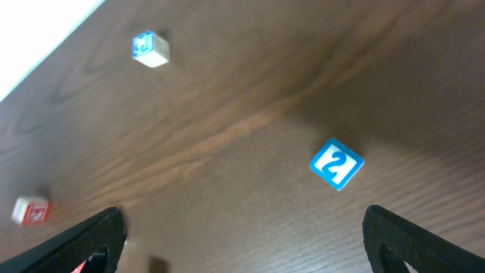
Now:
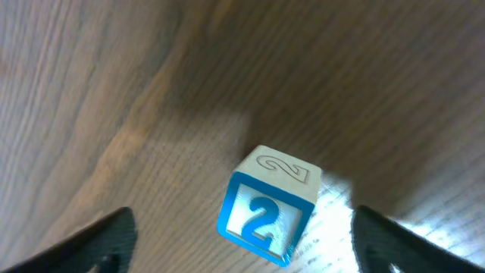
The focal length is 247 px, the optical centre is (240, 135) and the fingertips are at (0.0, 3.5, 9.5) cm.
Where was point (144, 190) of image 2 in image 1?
[252, 151]
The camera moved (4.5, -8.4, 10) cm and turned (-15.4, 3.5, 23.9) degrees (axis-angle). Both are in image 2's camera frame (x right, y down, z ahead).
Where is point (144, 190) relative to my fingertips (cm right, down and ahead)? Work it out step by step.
Match in image 1: (252, 151)
Lens distortion: small
Without the rotation = (252, 151) rotated by (15.4, -3.5, -23.9) degrees = (229, 83)
Parallax in y = 83 - 190 = -107 px
Pixels from centre = 83 - 135 = -52 px
Depth = (focal length * move down - pixels from centre * move ahead) / parallax = (247 * (-8.4) - (-52) * 10) / (-107) = (-2074.8 - (-520)) / (-107) = -1554.8 / (-107) = 14.5 cm
Right of the camera = (x - centre x) * depth / focal length = (144 - 240) * 14.5 / 247 = -5.6 cm
Down from the camera = (y - centre y) * depth / focal length = (190 - 135) * 14.5 / 247 = 3.2 cm
Offset = (right, down, depth) - fingertips = (-5.6, 3.2, 14.5) - (0.0, 3.5, 9.5) = (-5.6, -0.3, 5.0) cm
Between the fingers? no
